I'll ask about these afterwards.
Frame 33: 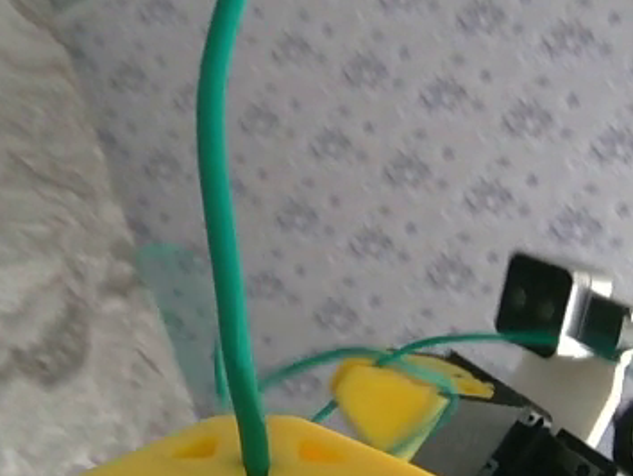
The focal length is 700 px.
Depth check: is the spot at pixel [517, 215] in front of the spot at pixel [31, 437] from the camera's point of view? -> No.
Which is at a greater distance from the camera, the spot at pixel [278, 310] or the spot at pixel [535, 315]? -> spot at pixel [278, 310]
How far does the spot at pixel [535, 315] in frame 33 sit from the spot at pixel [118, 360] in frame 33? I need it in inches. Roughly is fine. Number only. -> 17
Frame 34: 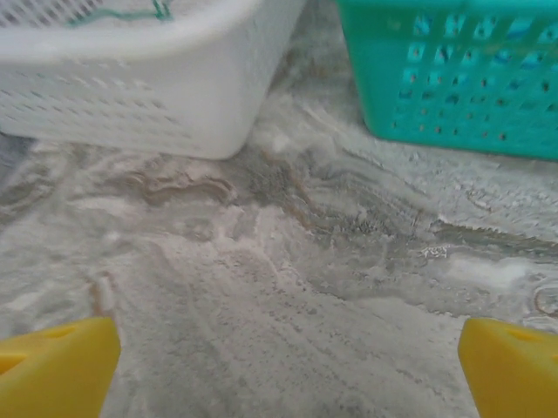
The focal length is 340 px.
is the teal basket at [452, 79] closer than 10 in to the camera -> Yes.
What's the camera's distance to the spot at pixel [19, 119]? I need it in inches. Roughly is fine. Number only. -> 8
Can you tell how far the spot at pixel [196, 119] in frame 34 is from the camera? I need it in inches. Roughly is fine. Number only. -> 6
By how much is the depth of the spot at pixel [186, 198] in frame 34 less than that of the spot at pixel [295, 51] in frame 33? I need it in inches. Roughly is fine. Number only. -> 22
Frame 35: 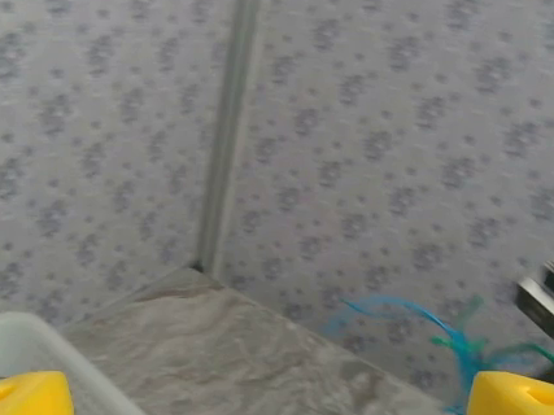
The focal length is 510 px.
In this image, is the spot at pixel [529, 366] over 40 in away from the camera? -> No.
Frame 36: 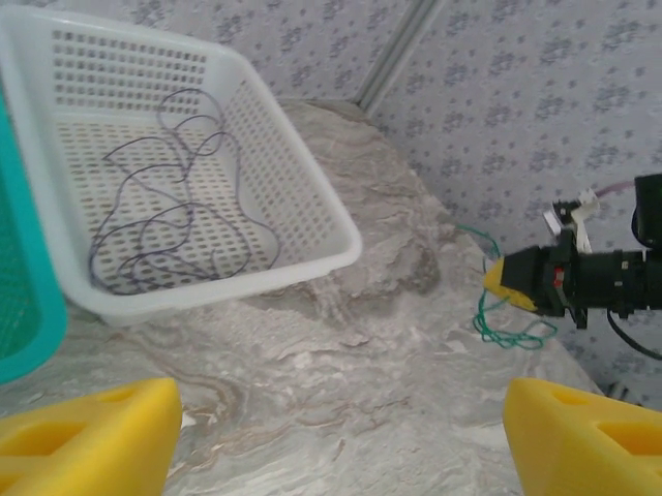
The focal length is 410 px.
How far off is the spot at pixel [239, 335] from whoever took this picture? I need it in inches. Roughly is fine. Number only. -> 16
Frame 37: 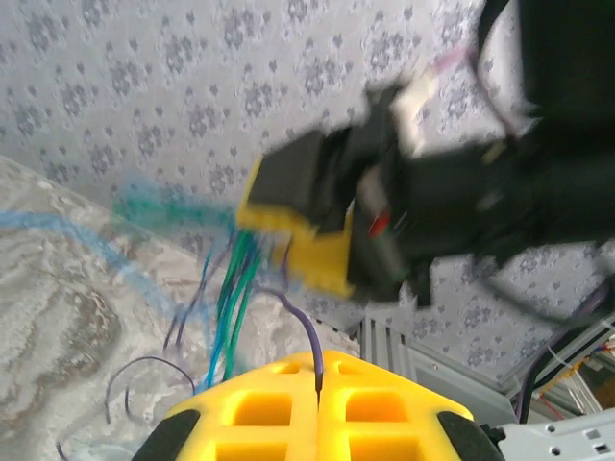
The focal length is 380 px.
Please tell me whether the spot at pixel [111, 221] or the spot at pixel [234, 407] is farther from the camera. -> spot at pixel [111, 221]
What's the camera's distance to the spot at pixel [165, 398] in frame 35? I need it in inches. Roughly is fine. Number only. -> 24
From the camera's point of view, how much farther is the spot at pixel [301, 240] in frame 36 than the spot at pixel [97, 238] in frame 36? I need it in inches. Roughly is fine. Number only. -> 3
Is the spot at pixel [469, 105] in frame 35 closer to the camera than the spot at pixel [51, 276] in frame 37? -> No.
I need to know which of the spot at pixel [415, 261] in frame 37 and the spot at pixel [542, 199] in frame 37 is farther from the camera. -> spot at pixel [415, 261] in frame 37
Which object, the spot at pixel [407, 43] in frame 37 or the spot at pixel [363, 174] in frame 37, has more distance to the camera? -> spot at pixel [407, 43] in frame 37
